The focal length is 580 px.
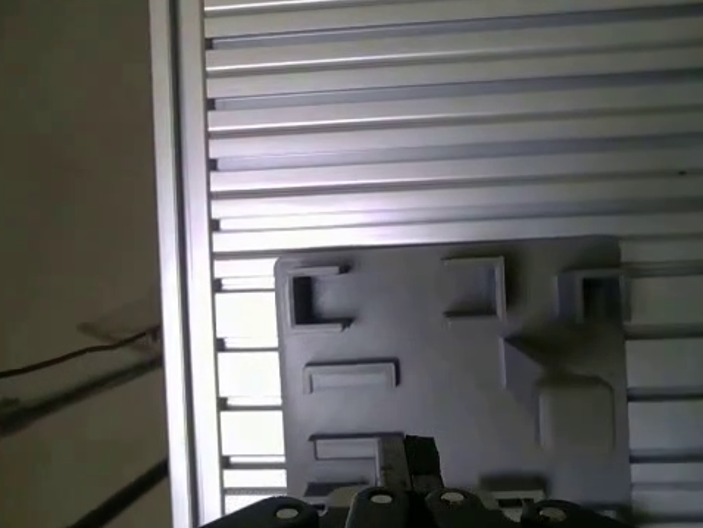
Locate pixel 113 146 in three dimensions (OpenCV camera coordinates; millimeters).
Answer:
(-500, -247, 1230)

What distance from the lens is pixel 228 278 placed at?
38.7 centimetres

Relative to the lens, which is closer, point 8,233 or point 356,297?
point 356,297

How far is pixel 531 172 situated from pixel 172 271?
9.49 inches

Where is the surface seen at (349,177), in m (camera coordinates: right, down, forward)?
(-0.001, -0.056, 0.377)

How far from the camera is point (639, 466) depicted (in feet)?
1.177

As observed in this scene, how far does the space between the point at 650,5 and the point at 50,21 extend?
1258 millimetres

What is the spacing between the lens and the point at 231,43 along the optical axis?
0.387 m

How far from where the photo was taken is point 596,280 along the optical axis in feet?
1.088

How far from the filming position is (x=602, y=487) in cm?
35.6

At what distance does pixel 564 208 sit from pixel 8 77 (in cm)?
129.5

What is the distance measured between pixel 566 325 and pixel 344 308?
0.456ft

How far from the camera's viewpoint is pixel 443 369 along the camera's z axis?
364 millimetres

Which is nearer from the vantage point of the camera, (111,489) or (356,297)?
(356,297)

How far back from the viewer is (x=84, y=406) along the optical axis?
4.053 ft

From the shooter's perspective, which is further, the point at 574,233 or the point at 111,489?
the point at 111,489

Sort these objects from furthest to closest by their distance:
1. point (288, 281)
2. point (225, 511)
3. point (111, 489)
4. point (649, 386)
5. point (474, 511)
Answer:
point (111, 489)
point (225, 511)
point (649, 386)
point (288, 281)
point (474, 511)

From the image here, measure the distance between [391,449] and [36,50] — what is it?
1.378m

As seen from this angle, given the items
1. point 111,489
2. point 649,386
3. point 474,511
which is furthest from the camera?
point 111,489

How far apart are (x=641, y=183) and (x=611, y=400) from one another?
0.449 ft

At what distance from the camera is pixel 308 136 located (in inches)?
14.91

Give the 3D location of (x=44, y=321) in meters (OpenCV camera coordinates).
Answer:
(-0.661, 0.124, 1.248)

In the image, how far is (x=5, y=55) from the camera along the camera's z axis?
125.3 cm
